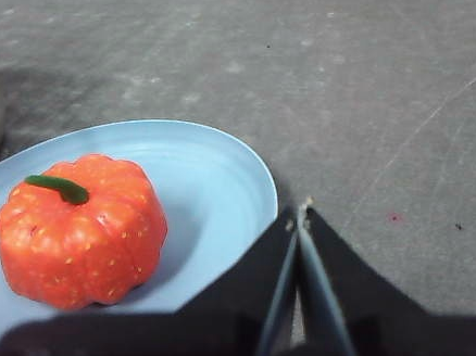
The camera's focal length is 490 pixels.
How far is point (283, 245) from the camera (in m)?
0.103
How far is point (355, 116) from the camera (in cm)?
38.5
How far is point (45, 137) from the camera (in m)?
0.382
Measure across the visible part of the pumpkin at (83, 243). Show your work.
Actual size: about 7.7 cm
Edge pixels: (63, 162), (99, 303)
Apparent size = sqrt((99 - 63)^2 + (303 - 162)^2) = 146 px
